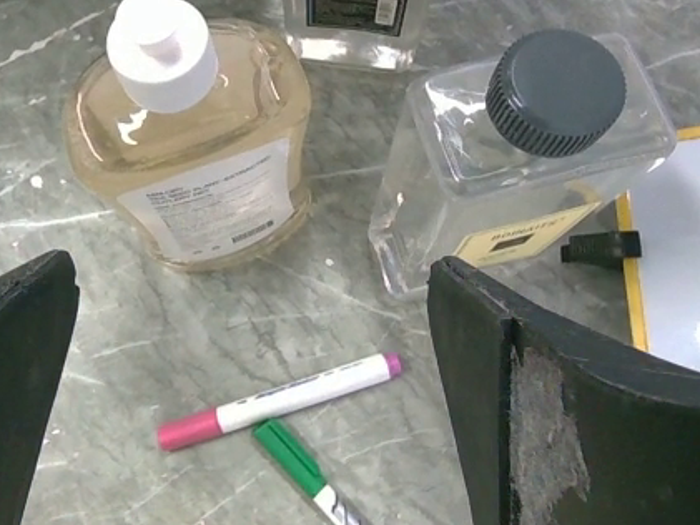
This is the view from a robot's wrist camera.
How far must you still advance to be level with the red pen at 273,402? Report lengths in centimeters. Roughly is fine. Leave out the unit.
4

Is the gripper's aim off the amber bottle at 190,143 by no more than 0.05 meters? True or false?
true

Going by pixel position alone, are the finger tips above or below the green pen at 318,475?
above

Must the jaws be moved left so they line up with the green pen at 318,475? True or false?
false

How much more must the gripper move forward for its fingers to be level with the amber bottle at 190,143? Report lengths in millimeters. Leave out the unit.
65

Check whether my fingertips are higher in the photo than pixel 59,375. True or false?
true

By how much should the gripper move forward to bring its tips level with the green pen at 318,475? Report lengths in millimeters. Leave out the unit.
7

